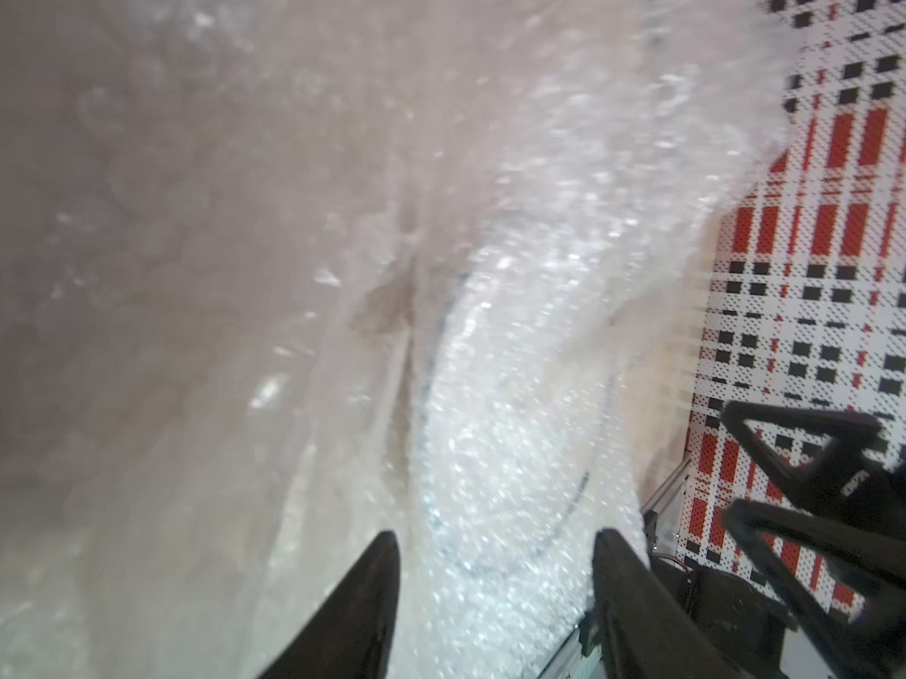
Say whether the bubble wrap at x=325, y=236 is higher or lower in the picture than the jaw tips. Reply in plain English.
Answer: The bubble wrap at x=325, y=236 is higher in the picture.
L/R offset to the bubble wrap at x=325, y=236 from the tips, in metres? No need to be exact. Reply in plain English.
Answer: The side-to-side move that centers the gripper on the bubble wrap at x=325, y=236 is 0.06 m to the left.
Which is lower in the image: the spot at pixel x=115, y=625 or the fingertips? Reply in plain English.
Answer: The spot at pixel x=115, y=625 is lower in the image.
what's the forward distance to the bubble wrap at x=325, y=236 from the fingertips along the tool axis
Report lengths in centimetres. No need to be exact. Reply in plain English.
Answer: Projected onto the approach axis, the distance from the fingertips to the bubble wrap at x=325, y=236 comes to 6 cm.
